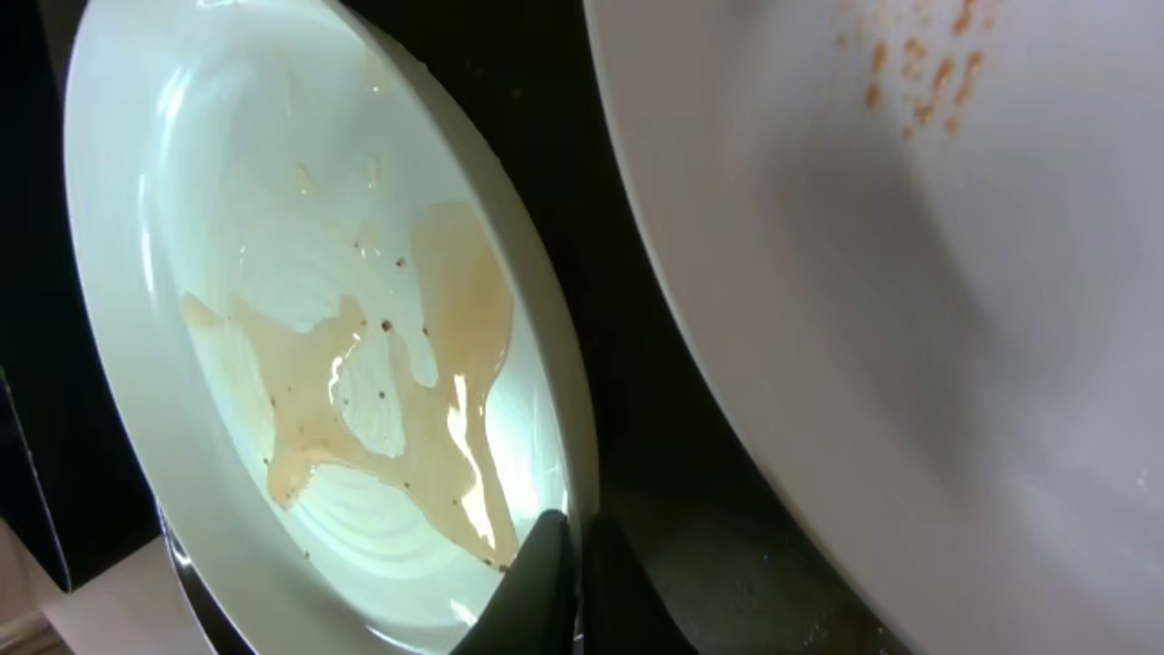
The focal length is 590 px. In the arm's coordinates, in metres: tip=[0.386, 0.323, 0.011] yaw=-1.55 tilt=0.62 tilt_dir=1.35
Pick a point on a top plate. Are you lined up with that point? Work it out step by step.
Top plate: pixel (906, 255)
Where the gripper would land if lowered vertically: (634, 488)
Error right in the picture ~ 0.038 m
Error up in the picture ~ 0.047 m
Picture right, in the arm's axes = (cos(yaw), sin(yaw)) = (cos(-1.55), sin(-1.55)) = (0.021, -1.000)
Picture up, in the arm's axes = (-sin(yaw), cos(yaw)) = (1.000, 0.021)
Move = error right * picture right + error up * picture up = 0.038 * (0.021, -1.000) + 0.047 * (1.000, 0.021) = (0.048, -0.037) m
Goal = tip + move = (0.386, 0.323) + (0.048, -0.037) = (0.434, 0.286) m
Length of the move = sqrt(0.048**2 + (-0.037)**2) = 0.061 m
Lined up (within 0.02 m)? 0.061 >= 0.02, so no
